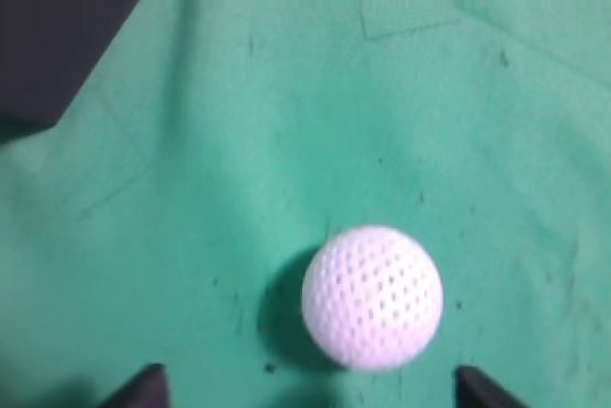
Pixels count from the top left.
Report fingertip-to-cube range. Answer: Roughly 0.107 metres
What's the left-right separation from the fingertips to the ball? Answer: 0.018 metres to the right
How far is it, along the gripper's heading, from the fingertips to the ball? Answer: Roughly 0.025 metres
